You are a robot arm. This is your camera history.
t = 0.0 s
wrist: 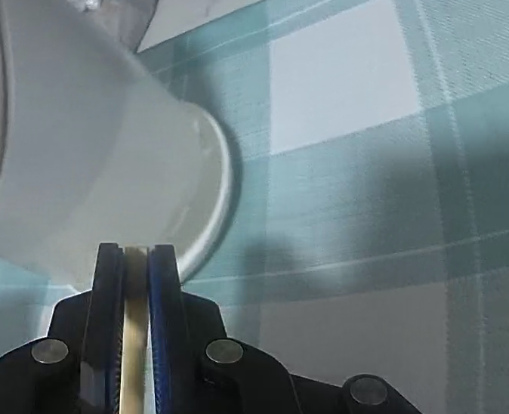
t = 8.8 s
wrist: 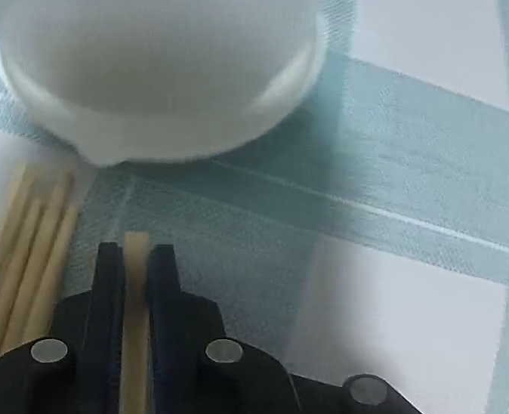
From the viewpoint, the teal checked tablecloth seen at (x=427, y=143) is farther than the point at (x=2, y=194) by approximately 2.9 cm.
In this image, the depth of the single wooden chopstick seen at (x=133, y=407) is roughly 11.5 cm.
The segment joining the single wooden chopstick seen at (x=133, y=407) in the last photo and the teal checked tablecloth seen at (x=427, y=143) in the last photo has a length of 13.4 cm.
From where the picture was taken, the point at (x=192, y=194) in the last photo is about 14.9 cm away.
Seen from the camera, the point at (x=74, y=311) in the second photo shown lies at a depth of 9.1 cm.
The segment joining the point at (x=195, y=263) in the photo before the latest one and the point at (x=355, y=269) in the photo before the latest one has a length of 7.2 cm.
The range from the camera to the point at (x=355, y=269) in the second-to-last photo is 17.7 cm.
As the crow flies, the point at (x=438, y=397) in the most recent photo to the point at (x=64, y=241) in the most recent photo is 13.2 cm.
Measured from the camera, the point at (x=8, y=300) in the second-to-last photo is 27.7 cm away.
